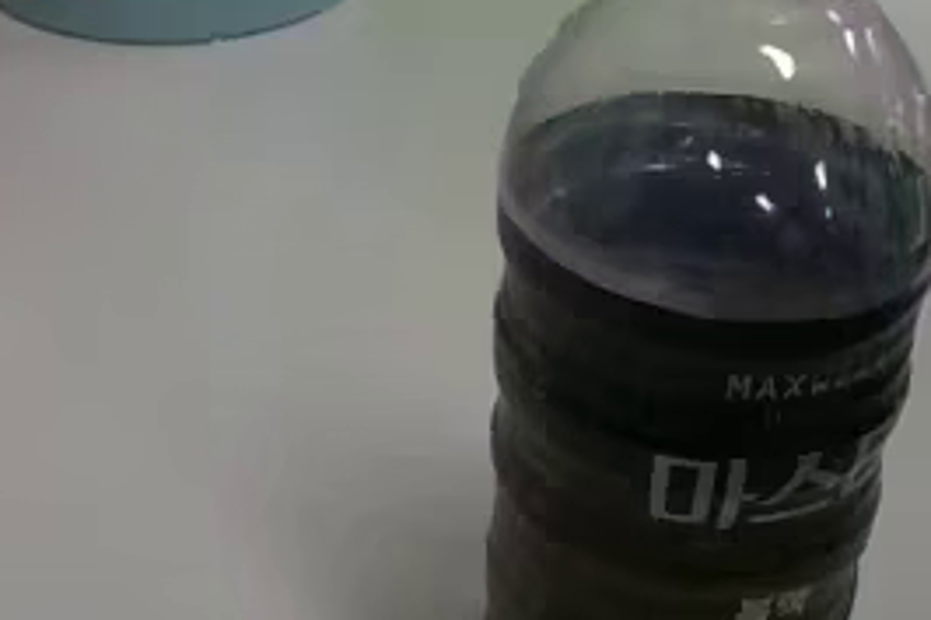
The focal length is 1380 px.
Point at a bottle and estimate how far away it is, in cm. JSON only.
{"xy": [722, 229], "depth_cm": 18.3}
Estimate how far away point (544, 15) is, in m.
0.551
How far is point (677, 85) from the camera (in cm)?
18.4
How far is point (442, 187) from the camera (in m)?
0.438
